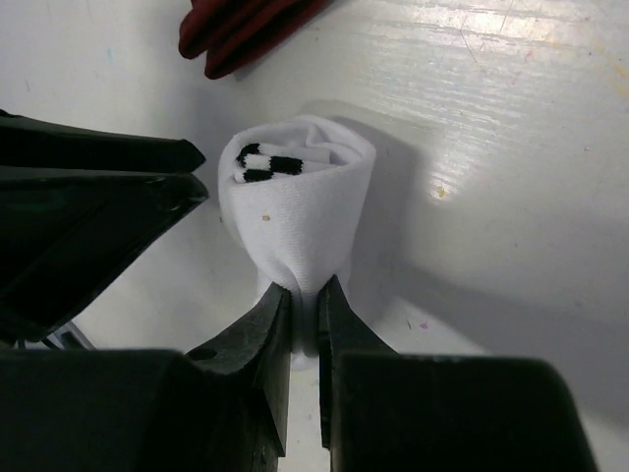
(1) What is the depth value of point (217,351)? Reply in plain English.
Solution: Measured from the camera, point (217,351) is 7.5 cm away.
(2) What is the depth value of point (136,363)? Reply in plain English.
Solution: Measured from the camera, point (136,363) is 3.4 cm away.
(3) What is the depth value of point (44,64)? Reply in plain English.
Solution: Measured from the camera, point (44,64) is 30.0 cm away.
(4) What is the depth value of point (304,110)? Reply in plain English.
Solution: Measured from the camera, point (304,110) is 15.2 cm away.
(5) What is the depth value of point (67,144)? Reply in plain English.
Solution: Measured from the camera, point (67,144) is 15.7 cm away.
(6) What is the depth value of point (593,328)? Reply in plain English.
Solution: Measured from the camera, point (593,328) is 11.0 cm away.
